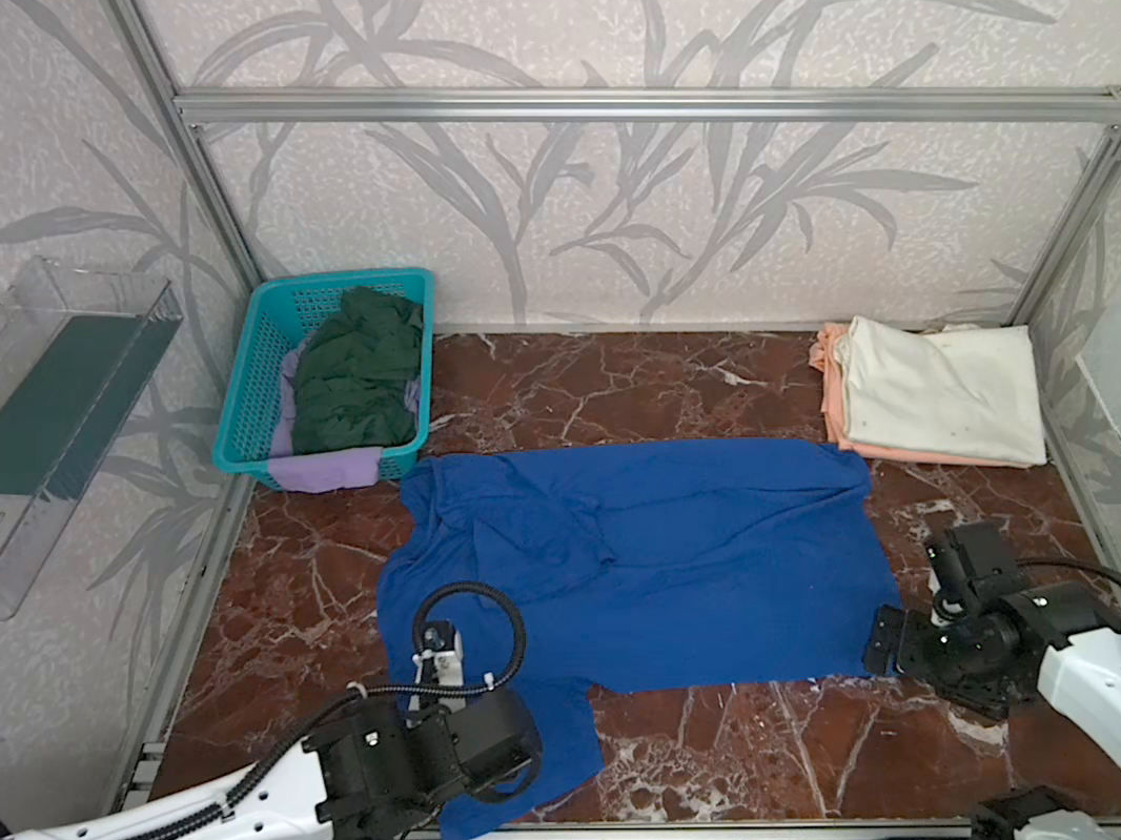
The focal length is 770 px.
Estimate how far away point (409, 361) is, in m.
1.092
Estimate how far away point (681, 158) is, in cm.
106.3
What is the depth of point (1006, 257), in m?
1.192
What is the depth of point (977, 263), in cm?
120.4
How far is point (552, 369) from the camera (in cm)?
120.1
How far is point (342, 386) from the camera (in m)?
1.075
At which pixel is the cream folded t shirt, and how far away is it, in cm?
(962, 394), 109.8 cm
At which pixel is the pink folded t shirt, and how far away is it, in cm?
(831, 344), 116.7 cm
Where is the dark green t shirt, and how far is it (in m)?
(355, 373), 1.087 m
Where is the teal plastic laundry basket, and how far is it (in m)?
(278, 311), 1.177 m
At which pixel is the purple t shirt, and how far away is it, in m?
(316, 472), 0.945 m
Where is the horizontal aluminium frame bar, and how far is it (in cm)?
(1056, 105), 96.6 cm
